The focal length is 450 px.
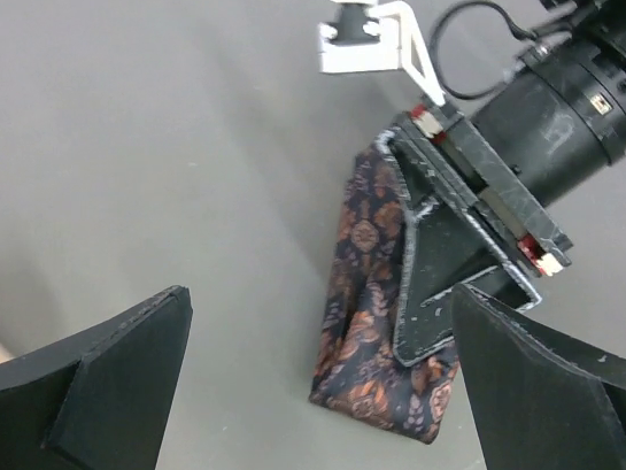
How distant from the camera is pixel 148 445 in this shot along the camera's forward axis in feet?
0.376

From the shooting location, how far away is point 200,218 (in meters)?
0.294

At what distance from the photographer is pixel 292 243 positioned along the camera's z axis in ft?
0.951

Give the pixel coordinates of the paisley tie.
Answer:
(362, 308)

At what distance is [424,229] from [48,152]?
261mm

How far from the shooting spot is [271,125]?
318mm

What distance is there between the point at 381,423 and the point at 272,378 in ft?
0.226

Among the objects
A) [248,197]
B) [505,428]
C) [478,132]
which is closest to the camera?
[505,428]

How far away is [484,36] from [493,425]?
0.324 metres

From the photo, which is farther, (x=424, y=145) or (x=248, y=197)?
(x=248, y=197)

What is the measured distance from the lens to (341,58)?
20.2cm

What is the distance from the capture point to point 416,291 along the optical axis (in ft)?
0.710

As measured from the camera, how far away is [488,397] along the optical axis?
116 millimetres

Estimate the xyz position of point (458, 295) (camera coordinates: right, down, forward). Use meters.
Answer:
(0.046, 0.019, 0.142)

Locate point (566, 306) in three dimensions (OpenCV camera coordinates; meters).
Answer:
(0.160, 0.045, 0.280)

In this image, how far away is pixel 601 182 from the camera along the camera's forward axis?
1.013ft

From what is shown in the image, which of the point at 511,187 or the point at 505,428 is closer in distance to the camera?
the point at 505,428

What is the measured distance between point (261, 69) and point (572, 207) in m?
0.241
